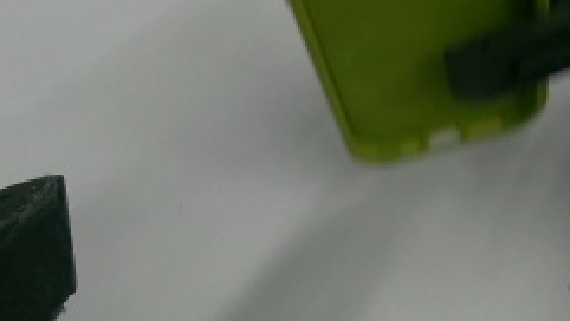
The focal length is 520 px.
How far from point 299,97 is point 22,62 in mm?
141

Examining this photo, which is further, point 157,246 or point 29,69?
point 29,69

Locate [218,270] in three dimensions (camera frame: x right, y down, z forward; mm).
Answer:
(-27, 45, 211)

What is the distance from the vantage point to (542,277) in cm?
23.3

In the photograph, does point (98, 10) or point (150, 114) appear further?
point (98, 10)

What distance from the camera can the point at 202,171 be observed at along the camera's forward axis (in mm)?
236

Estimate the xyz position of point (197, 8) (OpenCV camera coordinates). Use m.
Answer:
(-0.051, -0.088, 0.295)

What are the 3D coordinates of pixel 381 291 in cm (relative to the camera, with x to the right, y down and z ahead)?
(4.1, 5.6, 21.7)

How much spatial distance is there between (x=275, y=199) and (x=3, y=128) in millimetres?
129

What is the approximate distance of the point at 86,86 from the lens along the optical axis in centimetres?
25.3

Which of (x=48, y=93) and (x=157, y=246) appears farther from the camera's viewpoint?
(x=48, y=93)

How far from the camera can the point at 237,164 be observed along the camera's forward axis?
24.1cm

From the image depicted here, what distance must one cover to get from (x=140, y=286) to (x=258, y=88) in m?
0.118

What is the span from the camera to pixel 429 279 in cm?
22.3

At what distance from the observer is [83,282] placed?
20.0 cm

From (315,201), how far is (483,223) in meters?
0.081

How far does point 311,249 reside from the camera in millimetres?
223

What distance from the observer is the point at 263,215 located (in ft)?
0.748

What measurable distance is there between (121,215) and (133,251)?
17 millimetres

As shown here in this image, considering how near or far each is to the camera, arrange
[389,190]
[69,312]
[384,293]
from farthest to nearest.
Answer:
[389,190], [384,293], [69,312]

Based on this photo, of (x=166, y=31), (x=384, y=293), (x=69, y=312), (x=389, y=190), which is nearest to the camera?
(x=69, y=312)

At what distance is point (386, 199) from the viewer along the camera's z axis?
0.243 metres

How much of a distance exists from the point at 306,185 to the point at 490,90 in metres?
0.098
